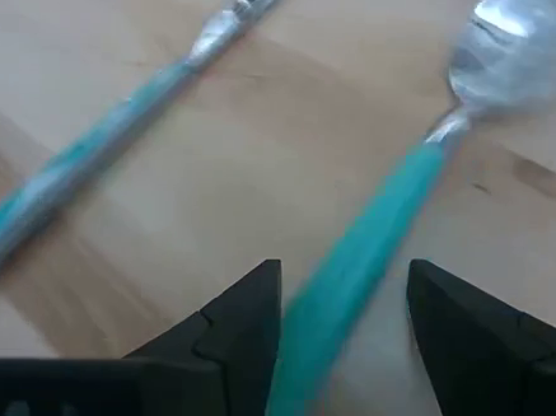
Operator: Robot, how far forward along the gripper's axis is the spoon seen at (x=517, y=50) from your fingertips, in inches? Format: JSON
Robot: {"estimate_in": 1.7}
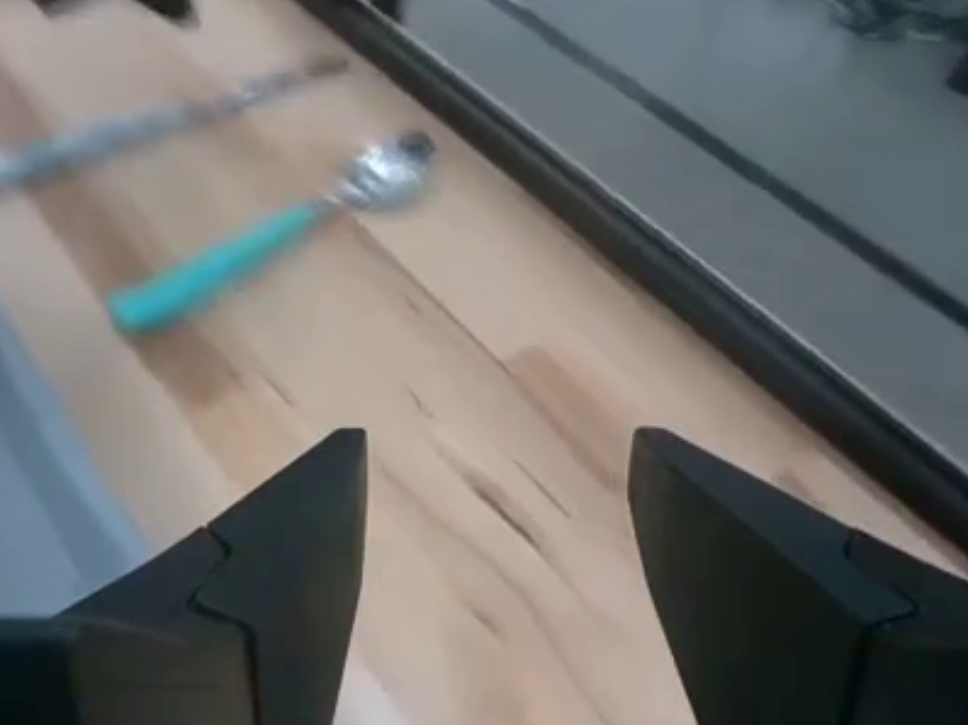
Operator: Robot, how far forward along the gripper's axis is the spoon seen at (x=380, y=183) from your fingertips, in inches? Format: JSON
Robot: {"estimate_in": 12.7}
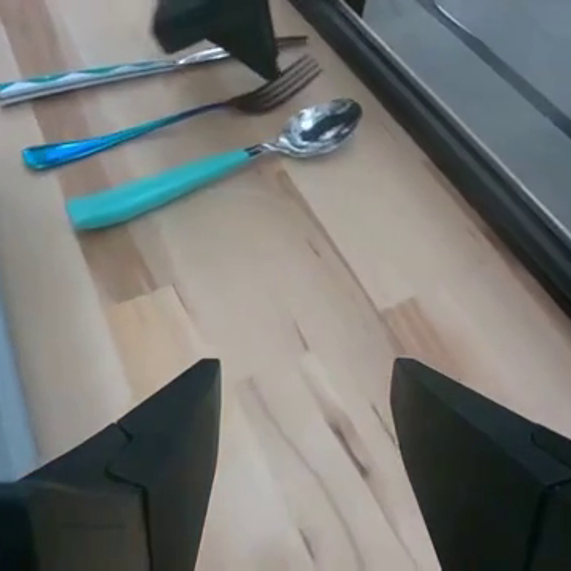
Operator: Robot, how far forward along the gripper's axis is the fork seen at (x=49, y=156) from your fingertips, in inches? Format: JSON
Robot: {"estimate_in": 8.8}
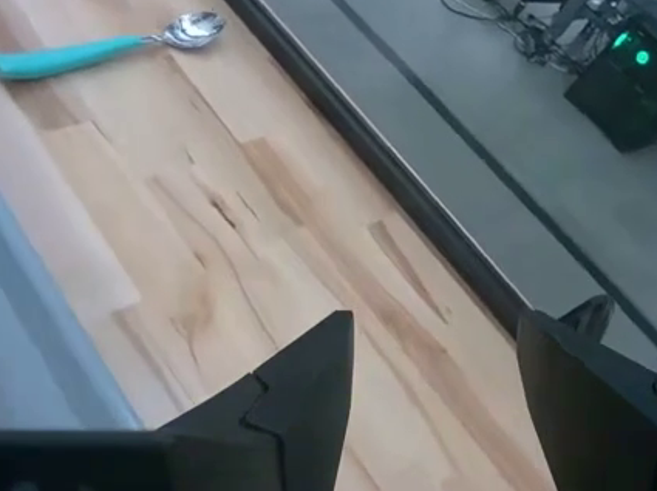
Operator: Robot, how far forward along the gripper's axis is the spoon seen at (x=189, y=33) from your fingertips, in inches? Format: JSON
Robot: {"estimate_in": 15.4}
